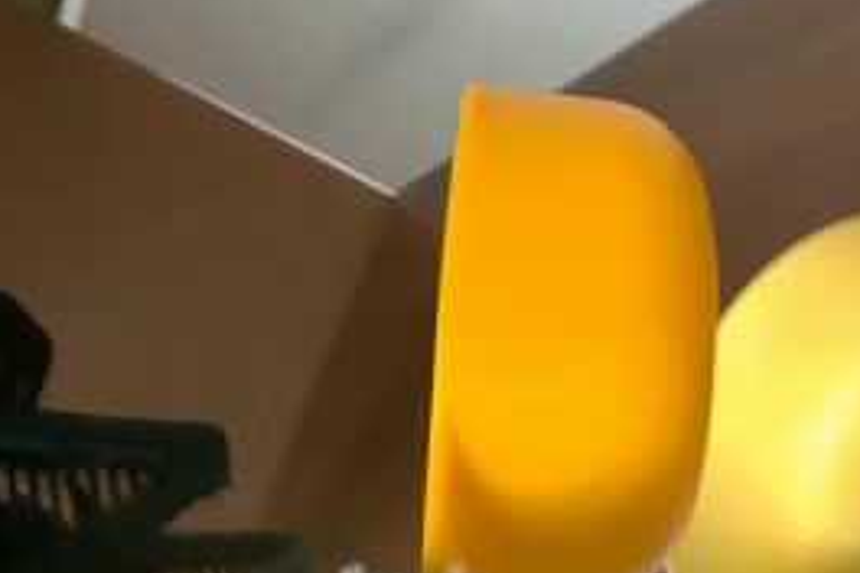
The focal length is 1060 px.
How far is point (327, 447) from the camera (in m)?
0.902
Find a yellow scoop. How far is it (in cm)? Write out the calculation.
Pixel: (578, 294)
Endpoints: (436, 339), (713, 360)
Apparent span = sqrt((713 - 436)^2 + (360 - 339)^2) = 278 px
Physical span: about 3.1 cm
Distance from the camera = focal length * physical span / apparent span = 1060 * 3.1 / 278 = 11.8 cm
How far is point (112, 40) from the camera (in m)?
1.017
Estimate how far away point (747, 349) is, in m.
0.328
